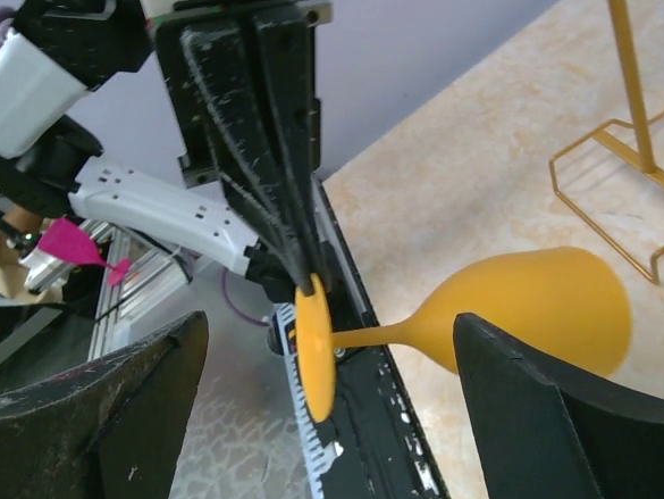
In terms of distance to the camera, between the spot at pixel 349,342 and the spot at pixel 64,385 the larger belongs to the spot at pixel 349,342.
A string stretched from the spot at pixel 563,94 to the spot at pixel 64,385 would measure 62.1 centimeters.
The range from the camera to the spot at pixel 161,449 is 10.8 centimeters.
